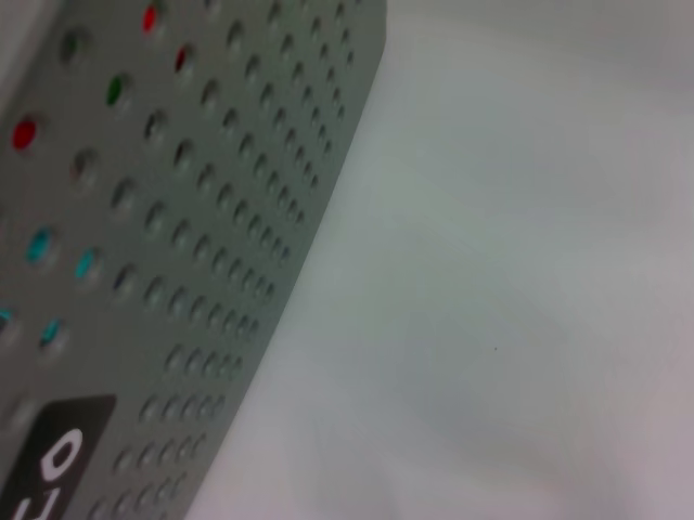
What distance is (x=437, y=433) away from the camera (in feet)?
0.629

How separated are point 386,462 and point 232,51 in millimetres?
131

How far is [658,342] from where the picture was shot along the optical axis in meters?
0.190

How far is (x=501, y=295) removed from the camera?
19.8 centimetres

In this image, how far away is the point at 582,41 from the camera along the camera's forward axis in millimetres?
210

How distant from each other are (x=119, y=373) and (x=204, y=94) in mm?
45

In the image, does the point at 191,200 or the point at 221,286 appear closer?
the point at 191,200

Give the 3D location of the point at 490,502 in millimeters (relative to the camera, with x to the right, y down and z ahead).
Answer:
(42, 67, 186)

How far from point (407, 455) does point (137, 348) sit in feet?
0.357

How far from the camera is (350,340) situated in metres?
0.200

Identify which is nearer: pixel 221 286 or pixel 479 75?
pixel 221 286

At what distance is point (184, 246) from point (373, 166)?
11.3cm

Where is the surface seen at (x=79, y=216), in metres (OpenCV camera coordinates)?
(-0.031, -0.006, 0.079)

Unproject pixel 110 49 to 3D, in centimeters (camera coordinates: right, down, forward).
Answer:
(-2.5, -2.4, 7.4)

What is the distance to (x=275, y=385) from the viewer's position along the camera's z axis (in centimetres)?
20.0

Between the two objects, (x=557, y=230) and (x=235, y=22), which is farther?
(x=557, y=230)

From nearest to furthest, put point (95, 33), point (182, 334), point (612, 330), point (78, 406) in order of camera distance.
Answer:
1. point (95, 33)
2. point (78, 406)
3. point (182, 334)
4. point (612, 330)

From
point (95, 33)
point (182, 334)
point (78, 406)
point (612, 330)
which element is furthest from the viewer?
point (612, 330)

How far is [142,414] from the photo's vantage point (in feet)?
0.389

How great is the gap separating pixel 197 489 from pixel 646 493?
0.122m

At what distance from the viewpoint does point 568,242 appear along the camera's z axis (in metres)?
0.198

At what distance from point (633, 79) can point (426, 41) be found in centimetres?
6.5

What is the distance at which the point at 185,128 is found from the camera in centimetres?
9.5
